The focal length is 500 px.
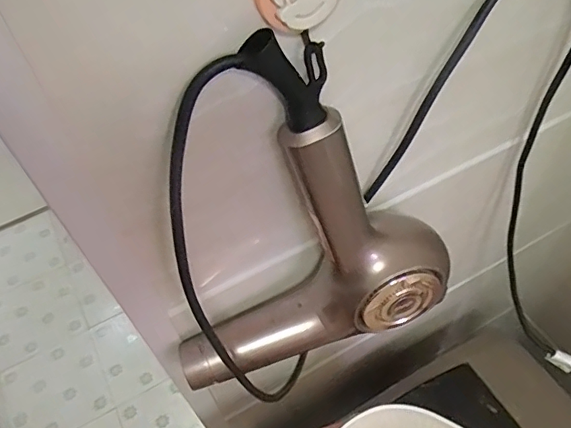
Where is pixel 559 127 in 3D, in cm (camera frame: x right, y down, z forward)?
(28.5, -9.0, 51.7)

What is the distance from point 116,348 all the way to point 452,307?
1.187 meters

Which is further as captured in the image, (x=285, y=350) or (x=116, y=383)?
(x=116, y=383)

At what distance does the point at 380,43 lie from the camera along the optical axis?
0.303 metres

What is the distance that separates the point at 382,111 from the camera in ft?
1.151

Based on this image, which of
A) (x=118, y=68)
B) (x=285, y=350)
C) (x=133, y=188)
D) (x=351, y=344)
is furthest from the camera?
(x=351, y=344)

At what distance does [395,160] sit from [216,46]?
7.18 inches

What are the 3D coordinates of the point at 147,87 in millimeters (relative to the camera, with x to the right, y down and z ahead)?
(-69, -63, 249)

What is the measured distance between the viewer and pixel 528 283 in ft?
2.954

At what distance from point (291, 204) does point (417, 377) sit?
42.7cm

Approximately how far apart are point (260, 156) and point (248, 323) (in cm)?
16.4

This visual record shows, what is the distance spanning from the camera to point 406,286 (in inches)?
15.13

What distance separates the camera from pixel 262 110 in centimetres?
29.2

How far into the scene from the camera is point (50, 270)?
1781 mm

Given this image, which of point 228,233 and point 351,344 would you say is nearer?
point 228,233

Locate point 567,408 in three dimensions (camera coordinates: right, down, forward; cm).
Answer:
(37.4, 25.8, 65.9)

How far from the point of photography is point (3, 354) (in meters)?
1.608

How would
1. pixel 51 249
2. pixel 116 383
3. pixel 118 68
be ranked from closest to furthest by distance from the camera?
pixel 118 68 < pixel 116 383 < pixel 51 249

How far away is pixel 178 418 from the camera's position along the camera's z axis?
1.479 meters

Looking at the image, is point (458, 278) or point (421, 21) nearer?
point (421, 21)

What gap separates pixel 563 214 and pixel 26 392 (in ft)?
5.038

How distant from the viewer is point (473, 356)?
0.704m

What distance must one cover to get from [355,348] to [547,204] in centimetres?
32.3
